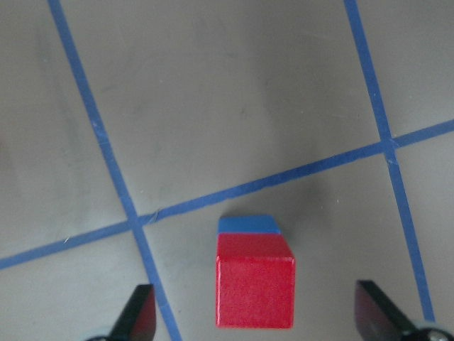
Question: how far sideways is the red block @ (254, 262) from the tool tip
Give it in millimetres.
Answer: 3 mm right.

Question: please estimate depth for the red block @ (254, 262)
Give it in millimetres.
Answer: 198 mm.

